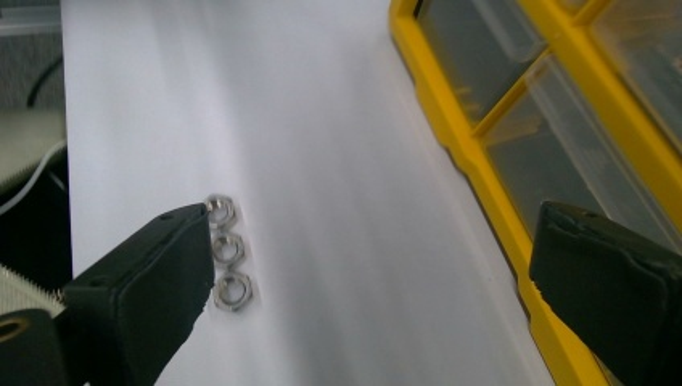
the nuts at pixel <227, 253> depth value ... 8.4 inches
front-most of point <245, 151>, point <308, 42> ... point <245, 151>
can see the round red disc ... N
